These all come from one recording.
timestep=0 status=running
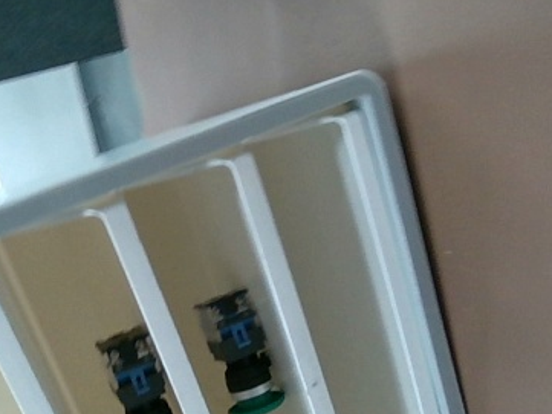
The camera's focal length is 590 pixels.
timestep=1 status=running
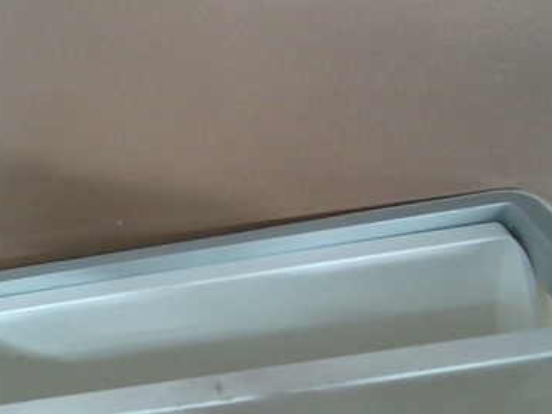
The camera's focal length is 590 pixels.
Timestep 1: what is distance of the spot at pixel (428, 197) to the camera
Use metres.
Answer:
It's 0.261 m away.
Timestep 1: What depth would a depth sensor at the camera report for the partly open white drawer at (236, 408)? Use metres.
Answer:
About 0.185 m from the camera.
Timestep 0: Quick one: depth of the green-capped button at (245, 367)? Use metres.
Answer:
0.366 m.
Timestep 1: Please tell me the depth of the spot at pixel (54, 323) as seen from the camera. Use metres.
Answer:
The spot at pixel (54, 323) sits about 0.248 m away.
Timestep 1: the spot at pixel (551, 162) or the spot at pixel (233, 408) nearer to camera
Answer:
Should be the spot at pixel (233, 408).
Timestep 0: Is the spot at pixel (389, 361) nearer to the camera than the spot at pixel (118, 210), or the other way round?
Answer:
Going with the spot at pixel (118, 210).
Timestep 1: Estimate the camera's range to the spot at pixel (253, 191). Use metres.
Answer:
The spot at pixel (253, 191) sits about 0.255 m away.
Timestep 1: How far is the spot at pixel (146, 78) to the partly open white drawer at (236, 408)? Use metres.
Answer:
Looks like 0.128 m.
